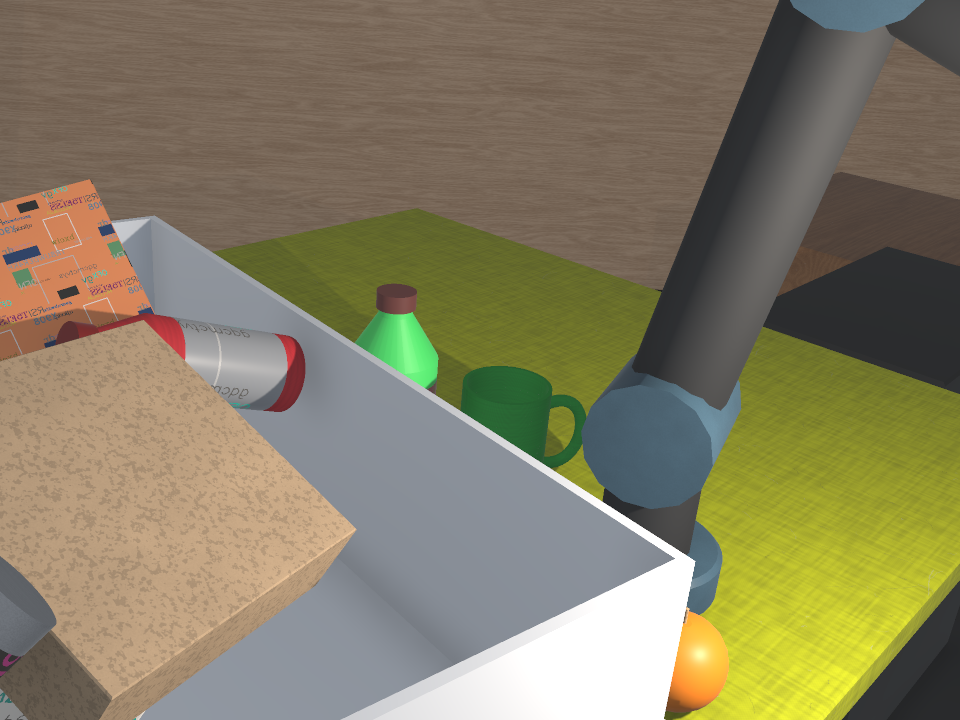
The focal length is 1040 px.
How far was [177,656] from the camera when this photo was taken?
0.43m

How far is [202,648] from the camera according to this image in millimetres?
454

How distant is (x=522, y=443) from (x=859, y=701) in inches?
40.57

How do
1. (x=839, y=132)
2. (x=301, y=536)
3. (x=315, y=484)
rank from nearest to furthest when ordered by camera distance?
(x=301, y=536), (x=839, y=132), (x=315, y=484)

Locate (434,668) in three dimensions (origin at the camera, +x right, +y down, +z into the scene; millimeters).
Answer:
(-28, 192, 648)

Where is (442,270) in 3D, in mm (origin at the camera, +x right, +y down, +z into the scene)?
(-48, -115, 1341)

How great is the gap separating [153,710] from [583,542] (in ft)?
0.89

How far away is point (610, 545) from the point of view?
51.7 cm

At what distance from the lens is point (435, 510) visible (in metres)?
0.63

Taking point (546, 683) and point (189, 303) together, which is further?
point (189, 303)

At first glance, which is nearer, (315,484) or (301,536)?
(301,536)

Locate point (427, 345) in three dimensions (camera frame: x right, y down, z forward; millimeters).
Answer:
(-39, -11, 782)

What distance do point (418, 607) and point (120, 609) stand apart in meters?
0.28

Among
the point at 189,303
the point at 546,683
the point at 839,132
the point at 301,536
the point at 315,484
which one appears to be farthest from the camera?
the point at 189,303

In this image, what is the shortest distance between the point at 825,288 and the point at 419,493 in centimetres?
115.1

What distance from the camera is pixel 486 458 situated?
583mm

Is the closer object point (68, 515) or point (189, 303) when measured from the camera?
point (68, 515)

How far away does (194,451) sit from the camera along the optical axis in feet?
1.70

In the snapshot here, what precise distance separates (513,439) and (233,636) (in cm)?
34.7

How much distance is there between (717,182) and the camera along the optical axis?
24.13 inches

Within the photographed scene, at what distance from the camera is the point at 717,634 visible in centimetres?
62.6

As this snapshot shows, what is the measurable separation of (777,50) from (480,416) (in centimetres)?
35.0

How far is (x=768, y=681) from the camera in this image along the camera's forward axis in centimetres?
66.7
